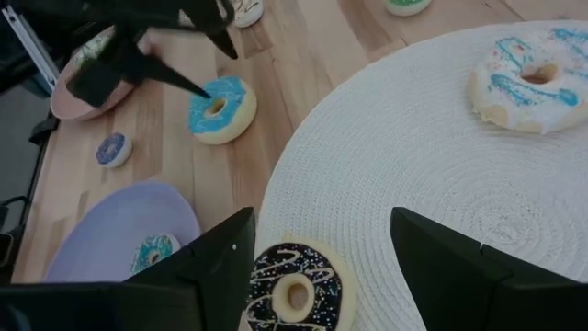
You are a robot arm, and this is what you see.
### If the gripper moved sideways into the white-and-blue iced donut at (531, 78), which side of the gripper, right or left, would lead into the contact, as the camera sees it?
right

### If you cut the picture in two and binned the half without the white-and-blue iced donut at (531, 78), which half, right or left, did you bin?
left

